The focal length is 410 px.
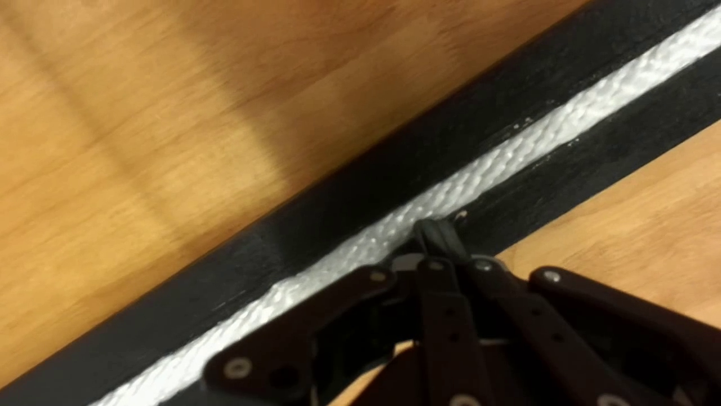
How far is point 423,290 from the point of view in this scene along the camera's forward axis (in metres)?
0.110

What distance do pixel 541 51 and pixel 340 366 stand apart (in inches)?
5.29

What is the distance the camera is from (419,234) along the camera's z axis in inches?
6.25

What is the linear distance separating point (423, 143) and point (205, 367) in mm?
113

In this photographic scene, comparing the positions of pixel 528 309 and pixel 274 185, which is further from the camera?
pixel 274 185

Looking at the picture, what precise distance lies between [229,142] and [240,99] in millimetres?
23

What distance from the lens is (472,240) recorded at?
0.174 m

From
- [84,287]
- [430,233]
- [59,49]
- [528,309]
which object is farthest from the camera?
[84,287]

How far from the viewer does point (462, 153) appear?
16.5 cm

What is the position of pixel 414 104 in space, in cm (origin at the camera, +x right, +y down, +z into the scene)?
(2.6, -5.2, 21.2)

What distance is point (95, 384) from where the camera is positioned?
0.184m

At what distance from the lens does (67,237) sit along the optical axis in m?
0.223

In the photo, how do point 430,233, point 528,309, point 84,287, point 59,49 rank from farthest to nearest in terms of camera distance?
point 84,287, point 59,49, point 430,233, point 528,309

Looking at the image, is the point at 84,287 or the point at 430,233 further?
the point at 84,287

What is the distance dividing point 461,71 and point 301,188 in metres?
0.102

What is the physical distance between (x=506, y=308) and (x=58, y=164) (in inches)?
8.95

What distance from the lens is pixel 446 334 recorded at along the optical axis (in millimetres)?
89

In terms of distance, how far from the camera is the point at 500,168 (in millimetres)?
167

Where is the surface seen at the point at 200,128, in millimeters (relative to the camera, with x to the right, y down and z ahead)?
(-83, -39, 211)

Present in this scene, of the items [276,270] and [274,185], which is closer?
[276,270]

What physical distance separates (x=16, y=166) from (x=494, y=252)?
0.788ft

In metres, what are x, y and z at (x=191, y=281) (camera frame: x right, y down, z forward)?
(-0.072, 0.032, 0.174)

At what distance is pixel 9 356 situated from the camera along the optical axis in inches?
9.43
